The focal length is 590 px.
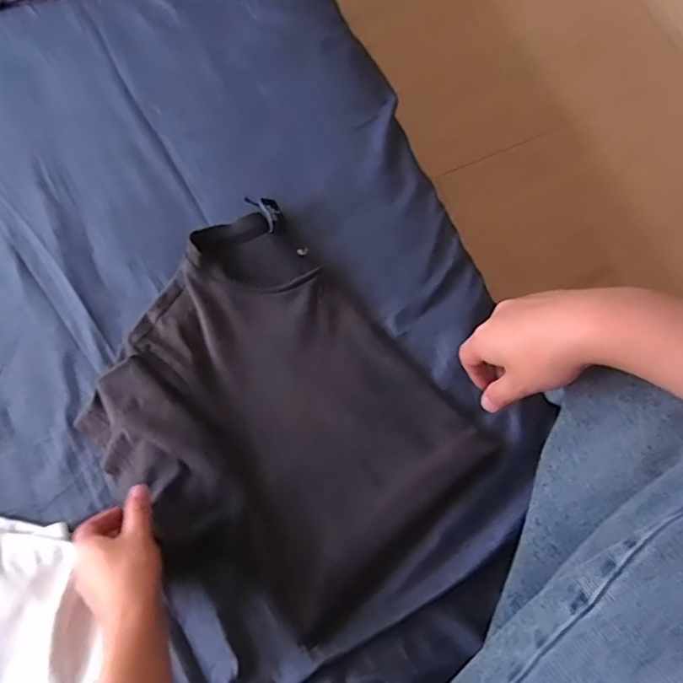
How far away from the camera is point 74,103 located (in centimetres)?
68.4

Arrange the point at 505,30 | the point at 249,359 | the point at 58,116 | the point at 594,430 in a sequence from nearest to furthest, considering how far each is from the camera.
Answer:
the point at 594,430 < the point at 249,359 < the point at 58,116 < the point at 505,30

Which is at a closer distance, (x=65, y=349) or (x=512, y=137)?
(x=65, y=349)

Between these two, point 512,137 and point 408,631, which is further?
point 512,137

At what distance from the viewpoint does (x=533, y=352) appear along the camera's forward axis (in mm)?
376

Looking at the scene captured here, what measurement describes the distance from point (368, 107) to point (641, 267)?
68.6 centimetres

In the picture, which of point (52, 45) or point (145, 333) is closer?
point (145, 333)

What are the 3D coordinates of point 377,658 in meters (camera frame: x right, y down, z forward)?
(0.031, 0.271, 0.506)

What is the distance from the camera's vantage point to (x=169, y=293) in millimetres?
599

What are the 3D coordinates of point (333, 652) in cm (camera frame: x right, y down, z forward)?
(-0.7, 26.5, 50.3)

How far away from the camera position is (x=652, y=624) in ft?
1.026

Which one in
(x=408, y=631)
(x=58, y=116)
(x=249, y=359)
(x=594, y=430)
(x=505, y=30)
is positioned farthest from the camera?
(x=505, y=30)

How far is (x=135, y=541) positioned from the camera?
45.8 cm

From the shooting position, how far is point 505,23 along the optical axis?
1089 millimetres

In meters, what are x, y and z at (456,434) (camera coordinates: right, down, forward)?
(0.106, 0.086, 0.543)

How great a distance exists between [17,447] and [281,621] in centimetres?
30.8

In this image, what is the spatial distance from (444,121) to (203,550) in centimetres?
105.8

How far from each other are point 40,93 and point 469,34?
81.6 cm

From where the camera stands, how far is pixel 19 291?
0.622 metres

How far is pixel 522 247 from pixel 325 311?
83.9cm

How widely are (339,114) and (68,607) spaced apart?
569 millimetres

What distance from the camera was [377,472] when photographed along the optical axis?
1.765 ft

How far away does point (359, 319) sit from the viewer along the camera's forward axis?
59.5 centimetres
